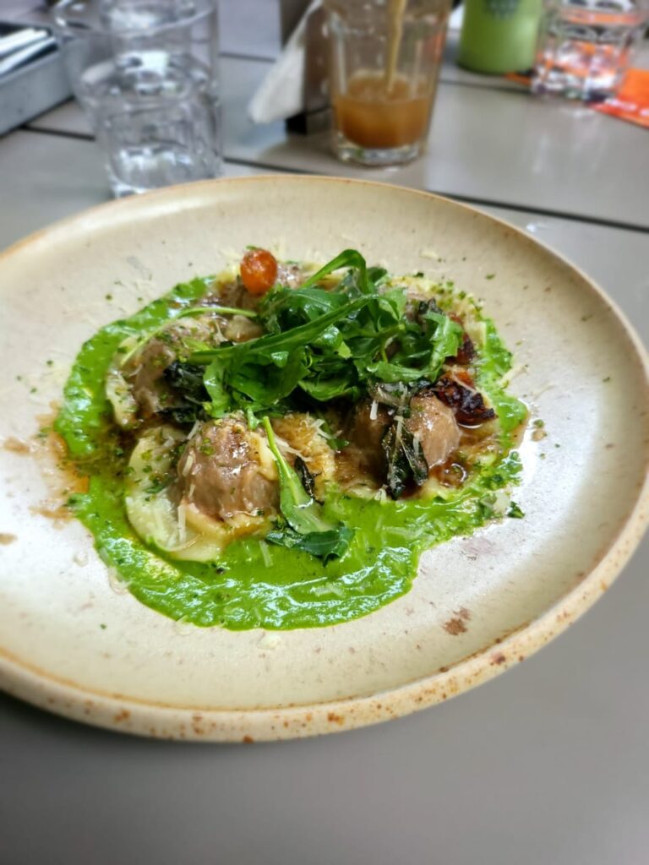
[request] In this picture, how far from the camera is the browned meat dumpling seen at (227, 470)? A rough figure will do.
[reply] 41cm
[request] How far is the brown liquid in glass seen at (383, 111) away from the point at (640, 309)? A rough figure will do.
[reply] 20cm
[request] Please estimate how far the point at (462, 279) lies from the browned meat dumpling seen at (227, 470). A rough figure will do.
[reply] 17cm
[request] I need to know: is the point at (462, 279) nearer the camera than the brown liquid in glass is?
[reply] Yep
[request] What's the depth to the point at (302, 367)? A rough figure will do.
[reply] 42cm
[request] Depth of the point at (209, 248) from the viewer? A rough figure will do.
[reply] 53cm
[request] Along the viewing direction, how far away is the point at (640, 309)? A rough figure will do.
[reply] 52cm
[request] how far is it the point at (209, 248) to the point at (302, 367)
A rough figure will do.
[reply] 14cm
